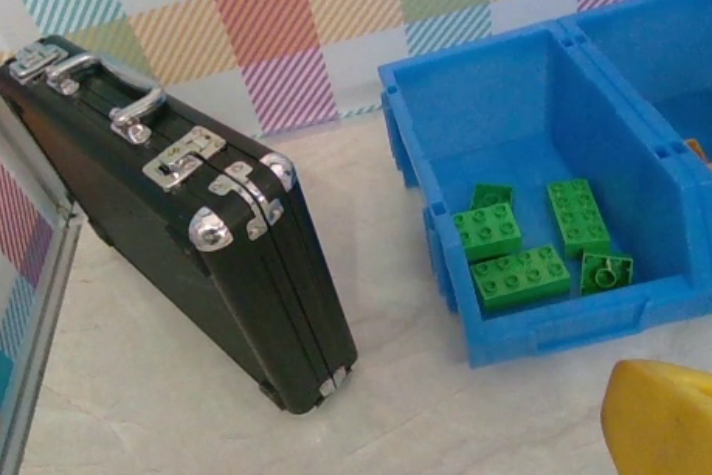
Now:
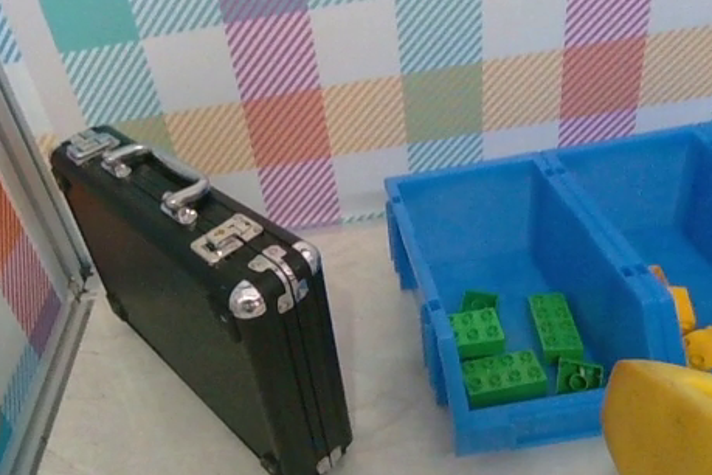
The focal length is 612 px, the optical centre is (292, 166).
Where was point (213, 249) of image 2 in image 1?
[167, 171]
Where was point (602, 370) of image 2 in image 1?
[632, 262]
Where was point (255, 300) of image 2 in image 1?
[218, 229]
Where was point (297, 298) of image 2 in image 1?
[270, 221]
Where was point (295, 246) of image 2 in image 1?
[263, 159]
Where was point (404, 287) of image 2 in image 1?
[408, 186]
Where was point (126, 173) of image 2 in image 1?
[74, 89]
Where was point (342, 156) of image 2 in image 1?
[332, 44]
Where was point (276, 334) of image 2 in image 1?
[251, 262]
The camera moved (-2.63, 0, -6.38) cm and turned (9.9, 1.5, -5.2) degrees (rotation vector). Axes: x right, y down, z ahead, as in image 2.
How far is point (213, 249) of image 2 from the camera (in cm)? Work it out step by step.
Match in image 1: (167, 171)
Lens distortion: small
With the camera's turn undone = (167, 171) rotated by (-9.9, -1.5, 5.2) degrees = (143, 266)
Shift in x = 143 − 213 = -70 px
Pixels from centre = 143 − 292 = -149 px
Depth = (focal length × move right − pixels from centre × move ahead) ÷ shift = (612 × (-2.63) − (-149) × (-6.38)) ÷ (-70) = (-1609.56 − 950.62) ÷ (-70) = -2560.18 ÷ (-70) = 36.6 cm
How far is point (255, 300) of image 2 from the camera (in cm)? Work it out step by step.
Match in image 1: (218, 229)
Lens distortion: small
With the camera's turn undone = (218, 229) rotated by (-9.9, -1.5, 5.2) degrees = (188, 331)
Shift in x = 188 − 255 = -67 px
Pixels from centre = 188 − 292 = -104 px
Depth = (focal length × move right − pixels from centre × move ahead) ÷ shift = (612 × (-2.63) − (-104) × (-6.38)) ÷ (-67) = (-1609.56 − 663.52) ÷ (-67) = -2273.08 ÷ (-67) = 33.9 cm
